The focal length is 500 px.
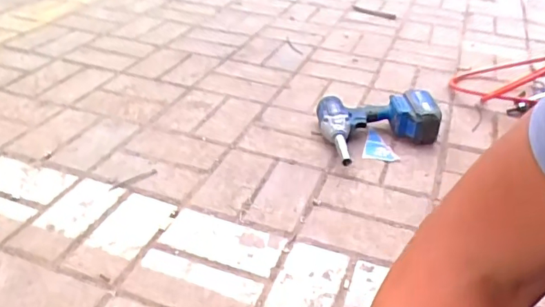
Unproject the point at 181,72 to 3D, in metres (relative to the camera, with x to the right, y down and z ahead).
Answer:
(-0.219, -0.195, 1.208)

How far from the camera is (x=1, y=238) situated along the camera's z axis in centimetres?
75.1

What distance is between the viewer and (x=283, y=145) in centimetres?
99.2

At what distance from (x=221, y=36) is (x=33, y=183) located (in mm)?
670

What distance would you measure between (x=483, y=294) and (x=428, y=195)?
626mm

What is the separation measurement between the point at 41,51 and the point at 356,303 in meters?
1.07

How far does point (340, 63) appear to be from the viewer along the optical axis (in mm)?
1258

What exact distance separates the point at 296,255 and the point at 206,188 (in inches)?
8.45

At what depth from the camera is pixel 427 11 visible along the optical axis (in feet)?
4.87

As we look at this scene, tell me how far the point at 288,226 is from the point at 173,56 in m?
0.70

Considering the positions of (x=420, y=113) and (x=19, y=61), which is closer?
(x=420, y=113)

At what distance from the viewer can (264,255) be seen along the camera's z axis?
2.480 feet

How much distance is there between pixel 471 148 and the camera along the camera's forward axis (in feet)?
3.31

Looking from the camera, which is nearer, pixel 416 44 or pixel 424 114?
pixel 424 114

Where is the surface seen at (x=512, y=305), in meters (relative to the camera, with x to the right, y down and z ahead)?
(0.131, 0.083, 0.274)

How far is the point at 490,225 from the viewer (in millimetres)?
257

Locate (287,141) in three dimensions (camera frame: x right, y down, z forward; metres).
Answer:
(0.029, -0.023, 1.000)

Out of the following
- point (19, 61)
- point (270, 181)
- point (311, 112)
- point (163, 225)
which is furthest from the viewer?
point (19, 61)

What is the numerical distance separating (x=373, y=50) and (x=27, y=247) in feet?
3.09

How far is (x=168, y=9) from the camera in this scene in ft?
4.79

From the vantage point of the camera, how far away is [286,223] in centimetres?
80.4

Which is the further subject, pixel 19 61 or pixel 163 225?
pixel 19 61

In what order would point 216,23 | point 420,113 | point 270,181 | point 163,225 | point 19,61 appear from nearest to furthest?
point 163,225 → point 270,181 → point 420,113 → point 19,61 → point 216,23
